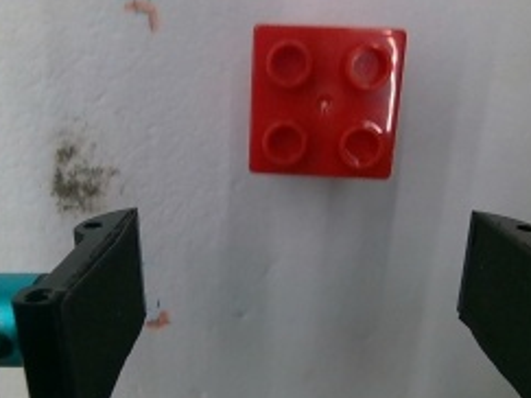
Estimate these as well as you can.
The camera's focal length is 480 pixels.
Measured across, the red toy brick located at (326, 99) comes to 3.1 centimeters.
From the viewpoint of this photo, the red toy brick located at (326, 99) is 9.9 centimeters away.
